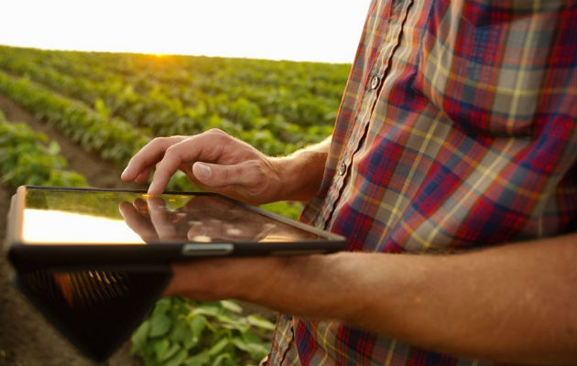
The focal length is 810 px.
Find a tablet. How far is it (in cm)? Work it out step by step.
Position in the image: (146, 227)
Opposite edges: (9, 224), (344, 241)
Apparent size = √((344 - 9)² + (241 - 224)²) = 335 px
Physical size ≈ 23.5 cm
Depth = focal length × physical size / apparent size = 810 × 23.5 / 335 = 56.8 cm
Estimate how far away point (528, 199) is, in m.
0.58
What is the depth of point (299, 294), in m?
0.57
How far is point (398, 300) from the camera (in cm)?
57.8
